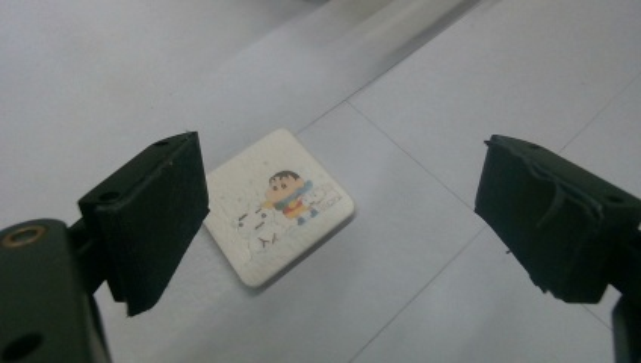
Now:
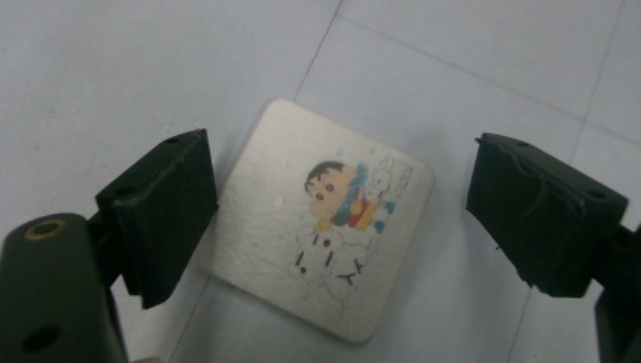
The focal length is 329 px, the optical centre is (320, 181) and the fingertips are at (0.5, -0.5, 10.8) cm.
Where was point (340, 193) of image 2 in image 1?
[288, 191]
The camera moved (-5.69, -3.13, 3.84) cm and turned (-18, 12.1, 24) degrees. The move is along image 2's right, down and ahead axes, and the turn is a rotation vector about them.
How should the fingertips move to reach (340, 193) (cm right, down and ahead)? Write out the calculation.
Same point in image 1: (288, 191)
Lens distortion: small
With the camera's turn undone = (288, 191) rotated by (18, -12.1, -24) degrees = (199, 115)
Shift in x = 199 - 340 = -141 px
Pixels from centre = 199 - 320 = -121 px
Depth = (focal length * move right - pixels from centre * move ahead) / shift = (329 * (-5.69) - (-121) * 3.84) / (-141) = (-1872.01 - (-464.64)) / (-141) = -1407.37 / (-141) = 10.0 cm
Right of the camera = (x - centre x) * depth / focal length = (340 - 320) * 10.0 / 329 = 0.6 cm
Down from the camera = (y - centre y) * depth / focal length = (193 - 181) * 10.0 / 329 = 0.4 cm
Offset = (right, down, depth) - fingertips = (0.6, 0.4, 10.0) - (0.5, -0.5, 10.8) = (0.1, 0.9, -0.8) cm
Is that point where the fingertips would close? yes
